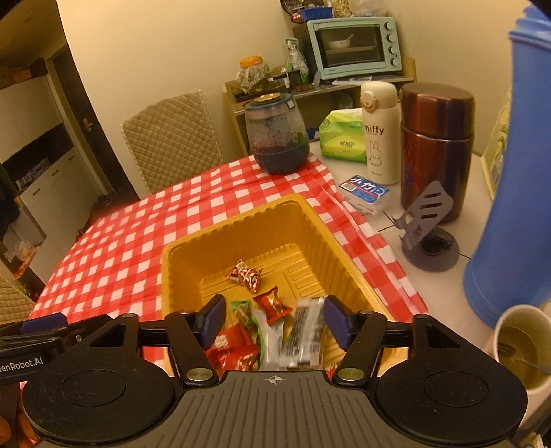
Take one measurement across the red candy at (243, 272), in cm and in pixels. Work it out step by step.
True size ~ 4.2 cm
Opposite edges: (234, 267), (259, 283)
Size in pixels = sqrt((259 - 234)**2 + (283 - 267)**2) = 30 px
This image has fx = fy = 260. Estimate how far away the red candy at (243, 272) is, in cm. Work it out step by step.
Depth = focal length * true size / size in pixels = 260 * 4.2 / 30 = 36.4 cm
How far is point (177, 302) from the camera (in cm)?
28.9
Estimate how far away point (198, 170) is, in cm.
119.7
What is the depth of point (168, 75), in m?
1.064
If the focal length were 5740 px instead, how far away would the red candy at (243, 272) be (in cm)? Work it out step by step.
Depth = focal length * true size / size in pixels = 5740 * 4.2 / 30 = 803.6 cm
